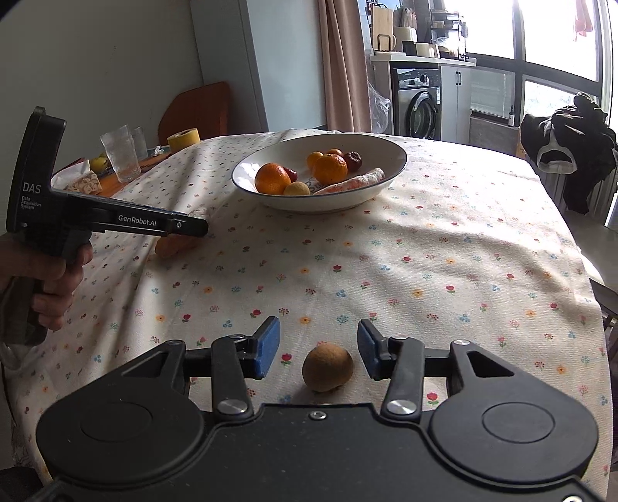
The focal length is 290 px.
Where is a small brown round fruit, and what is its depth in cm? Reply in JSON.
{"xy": [329, 365], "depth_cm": 12.5}
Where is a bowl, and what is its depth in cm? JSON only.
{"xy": [378, 152], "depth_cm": 35.1}
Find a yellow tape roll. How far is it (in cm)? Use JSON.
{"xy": [181, 140], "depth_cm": 59.1}
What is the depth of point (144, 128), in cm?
115.4
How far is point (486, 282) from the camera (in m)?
0.19
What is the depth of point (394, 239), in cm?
24.7
